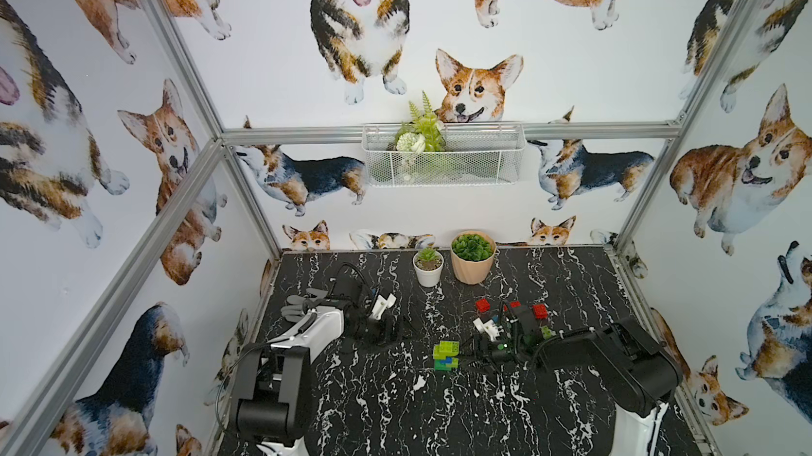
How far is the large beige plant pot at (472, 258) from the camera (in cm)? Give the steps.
True size ≈ 13.1 cm
Opposite edges: (450, 258), (494, 258)
Apparent size = 494 - 450 = 44 px
Focal length ≈ 360 px
Distance = focal length * true size / apparent size = 360 * 13.1 / 44 = 107.2 cm
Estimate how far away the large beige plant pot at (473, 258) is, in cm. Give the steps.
True size ≈ 17.2 cm
Opposite edges: (473, 230), (473, 286)
Apparent size = 286 - 230 = 56 px
Distance = focal length * true size / apparent size = 360 * 17.2 / 56 = 110.6 cm
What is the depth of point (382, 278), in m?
1.168
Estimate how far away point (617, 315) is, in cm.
107.0
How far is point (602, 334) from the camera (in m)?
0.573
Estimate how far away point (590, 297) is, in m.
1.117
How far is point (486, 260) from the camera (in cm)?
105.6
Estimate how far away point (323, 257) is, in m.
1.229
